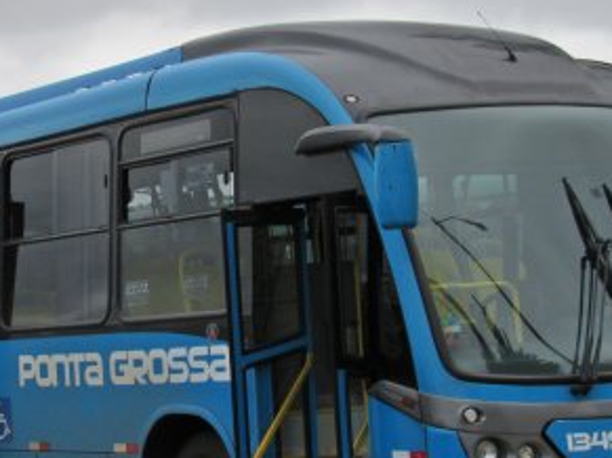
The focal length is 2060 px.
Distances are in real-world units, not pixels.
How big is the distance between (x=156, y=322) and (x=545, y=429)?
3091 mm

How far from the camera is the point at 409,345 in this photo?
33.4 ft

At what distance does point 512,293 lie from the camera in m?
10.3

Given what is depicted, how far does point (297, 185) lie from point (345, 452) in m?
1.50

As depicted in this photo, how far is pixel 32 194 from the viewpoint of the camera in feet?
45.7

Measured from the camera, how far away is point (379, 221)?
9.81 meters

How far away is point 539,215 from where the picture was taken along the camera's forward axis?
10.5 meters

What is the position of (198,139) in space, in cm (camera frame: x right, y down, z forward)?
(-63, -52, 1200)

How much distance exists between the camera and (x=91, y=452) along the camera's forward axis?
13073mm

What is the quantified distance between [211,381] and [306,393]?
2.80 feet

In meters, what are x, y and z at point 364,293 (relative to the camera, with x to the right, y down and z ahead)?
(0.30, 0.33, 10.48)

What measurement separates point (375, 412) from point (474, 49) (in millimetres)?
2380

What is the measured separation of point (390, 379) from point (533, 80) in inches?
79.8

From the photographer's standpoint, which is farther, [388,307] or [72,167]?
[72,167]

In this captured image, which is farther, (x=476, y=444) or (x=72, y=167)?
(x=72, y=167)

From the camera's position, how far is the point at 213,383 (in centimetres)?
1168

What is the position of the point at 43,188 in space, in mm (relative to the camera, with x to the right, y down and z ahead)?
(-1770, -275, 13783)

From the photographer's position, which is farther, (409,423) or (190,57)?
(190,57)

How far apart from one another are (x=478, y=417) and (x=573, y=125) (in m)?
1.92

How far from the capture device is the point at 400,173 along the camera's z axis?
980 centimetres

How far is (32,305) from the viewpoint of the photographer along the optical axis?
1381cm
